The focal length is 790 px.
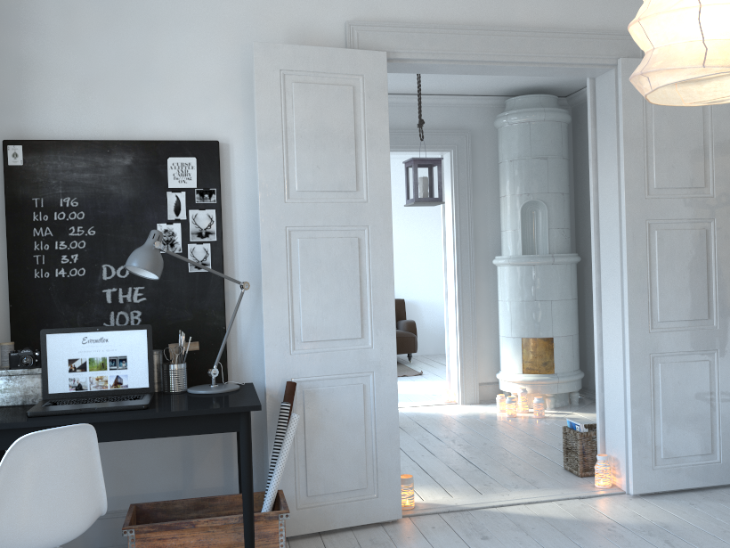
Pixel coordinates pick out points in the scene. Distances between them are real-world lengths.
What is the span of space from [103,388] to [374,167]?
1.61 m

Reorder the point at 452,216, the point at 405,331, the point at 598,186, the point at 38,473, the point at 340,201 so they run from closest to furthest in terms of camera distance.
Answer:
the point at 38,473
the point at 340,201
the point at 598,186
the point at 452,216
the point at 405,331

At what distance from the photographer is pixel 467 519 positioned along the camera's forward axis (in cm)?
394

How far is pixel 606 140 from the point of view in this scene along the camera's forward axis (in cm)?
435

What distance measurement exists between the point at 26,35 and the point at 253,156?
115 cm

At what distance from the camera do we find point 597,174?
178 inches

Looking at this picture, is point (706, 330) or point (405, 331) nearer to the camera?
point (706, 330)

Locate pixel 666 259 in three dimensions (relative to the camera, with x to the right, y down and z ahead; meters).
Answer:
(1.63, -0.08, 4.20)

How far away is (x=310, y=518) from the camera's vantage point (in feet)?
12.4

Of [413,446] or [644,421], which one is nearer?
[644,421]

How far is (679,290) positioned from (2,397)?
3.36 m

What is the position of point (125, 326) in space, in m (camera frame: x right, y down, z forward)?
(-1.01, 0.22, 3.39)

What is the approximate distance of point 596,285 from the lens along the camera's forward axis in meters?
4.51

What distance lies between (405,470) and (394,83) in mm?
3269

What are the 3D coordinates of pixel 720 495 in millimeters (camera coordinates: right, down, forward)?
(1903, 1186, 4148)

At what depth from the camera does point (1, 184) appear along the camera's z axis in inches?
144

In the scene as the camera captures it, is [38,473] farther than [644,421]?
No

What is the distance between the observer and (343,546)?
364 centimetres

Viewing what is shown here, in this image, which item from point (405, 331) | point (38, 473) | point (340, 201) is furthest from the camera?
point (405, 331)

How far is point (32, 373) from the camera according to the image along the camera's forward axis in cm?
332

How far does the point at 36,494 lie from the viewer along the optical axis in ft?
8.09

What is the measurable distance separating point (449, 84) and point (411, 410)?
9.36ft

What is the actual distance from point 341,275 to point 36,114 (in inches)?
62.4
